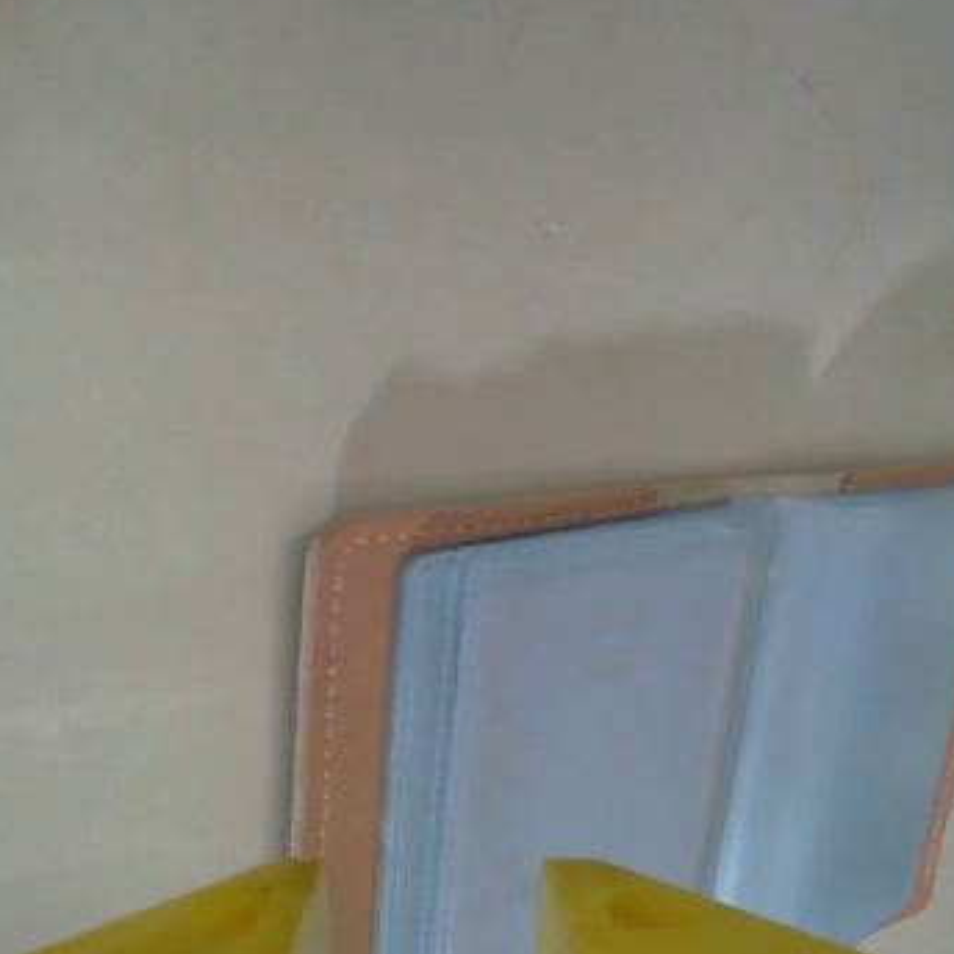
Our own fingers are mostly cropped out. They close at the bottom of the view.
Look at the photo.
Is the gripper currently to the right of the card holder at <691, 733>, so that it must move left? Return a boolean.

false

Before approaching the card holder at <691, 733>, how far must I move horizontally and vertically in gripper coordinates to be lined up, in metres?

right: 0.042 m; down: 0.036 m

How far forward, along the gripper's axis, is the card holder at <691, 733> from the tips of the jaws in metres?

approx. 0.073 m

